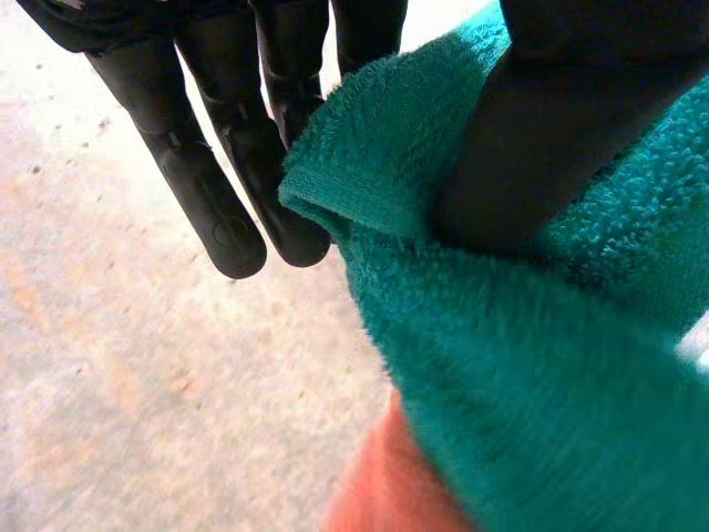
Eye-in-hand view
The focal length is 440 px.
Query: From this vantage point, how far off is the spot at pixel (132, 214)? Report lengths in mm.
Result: 563 millimeters
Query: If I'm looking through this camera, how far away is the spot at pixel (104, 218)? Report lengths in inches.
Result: 21.8 inches
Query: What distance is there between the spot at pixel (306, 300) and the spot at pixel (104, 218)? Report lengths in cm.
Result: 27.9 centimeters
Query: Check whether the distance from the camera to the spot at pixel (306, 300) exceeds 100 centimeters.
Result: No
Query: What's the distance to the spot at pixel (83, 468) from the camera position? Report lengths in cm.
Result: 47.0 centimeters
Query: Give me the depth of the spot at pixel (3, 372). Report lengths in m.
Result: 0.478 meters
